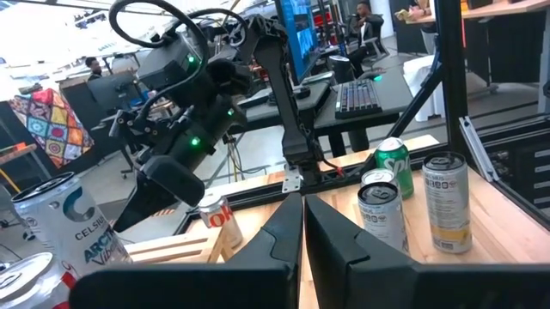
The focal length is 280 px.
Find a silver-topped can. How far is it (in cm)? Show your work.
Pixel: (381, 204)
Edge pixels: (364, 222), (403, 216)
Size in pixels = sqrt((403 - 364)**2 + (222 - 216)**2) = 39 px
True size ~ 5.1 cm
Depth = focal length * true size / size in pixels = 280 * 5.1 / 39 = 36.6 cm
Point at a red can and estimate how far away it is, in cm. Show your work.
Pixel: (216, 214)
Edge pixels: (208, 226), (233, 215)
Size in pixels = sqrt((233 - 208)**2 + (226 - 215)**2) = 27 px
True size ~ 5.8 cm
Depth = focal length * true size / size in pixels = 280 * 5.8 / 27 = 60.1 cm
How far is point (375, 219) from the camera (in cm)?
37.0
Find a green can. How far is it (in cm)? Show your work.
Pixel: (392, 151)
Edge pixels: (381, 142), (413, 183)
Size in pixels = sqrt((413 - 381)**2 + (183 - 142)**2) = 52 px
True size ~ 11.2 cm
Depth = focal length * true size / size in pixels = 280 * 11.2 / 52 = 60.3 cm
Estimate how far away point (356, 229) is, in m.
0.074
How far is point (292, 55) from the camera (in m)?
0.956
